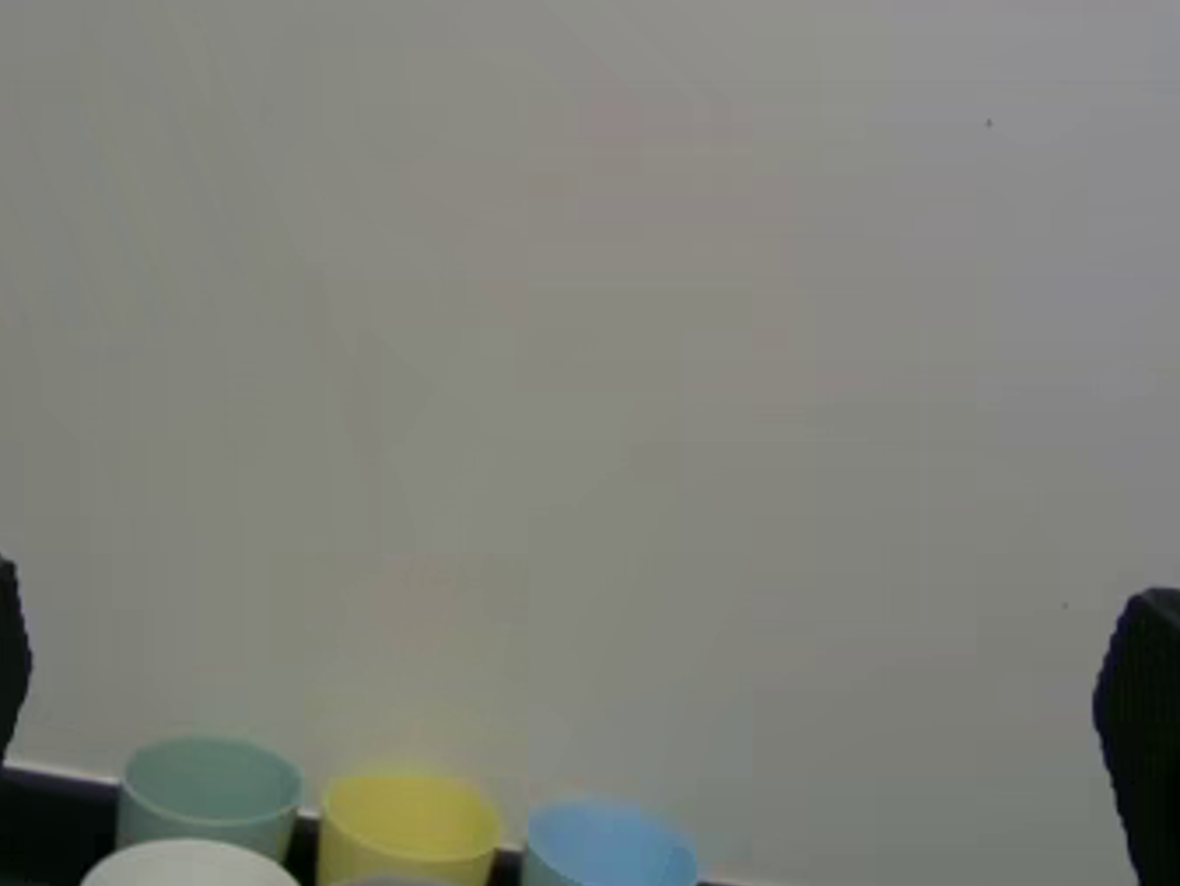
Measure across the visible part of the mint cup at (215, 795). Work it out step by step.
Physical size ≈ 7.8 cm
Edge pixels: (120, 787), (298, 803)
Size in pixels = √((298 − 120)² + (803 − 787)²) = 179 px
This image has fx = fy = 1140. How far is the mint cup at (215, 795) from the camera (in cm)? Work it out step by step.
Distance = focal length × physical size ÷ size in pixels = 1140 × 7.8 ÷ 179 = 49.7 cm
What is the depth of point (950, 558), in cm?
55.0
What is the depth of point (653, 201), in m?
0.53
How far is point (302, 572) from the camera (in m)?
0.56
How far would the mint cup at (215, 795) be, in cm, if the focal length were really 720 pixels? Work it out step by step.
Distance = focal length × physical size ÷ size in pixels = 720 × 7.8 ÷ 179 = 31.4 cm
